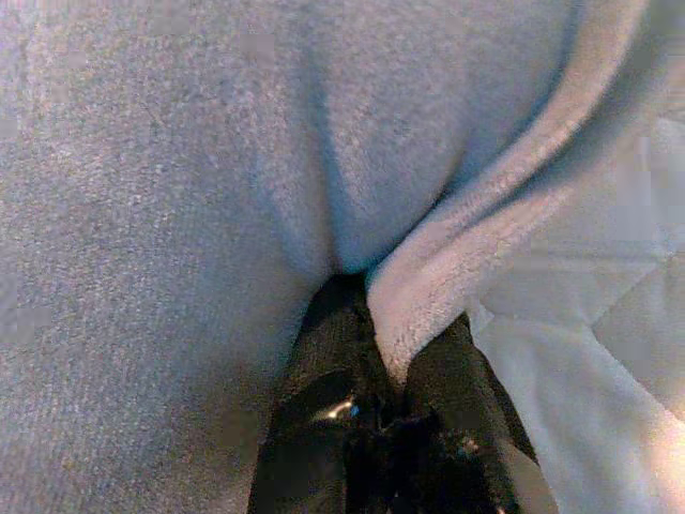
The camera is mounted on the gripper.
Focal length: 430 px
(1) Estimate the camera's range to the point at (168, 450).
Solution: 3 in
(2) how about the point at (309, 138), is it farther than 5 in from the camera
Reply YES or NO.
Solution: NO
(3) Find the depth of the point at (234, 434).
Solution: 3 in
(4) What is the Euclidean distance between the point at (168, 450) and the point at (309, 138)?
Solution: 2 in
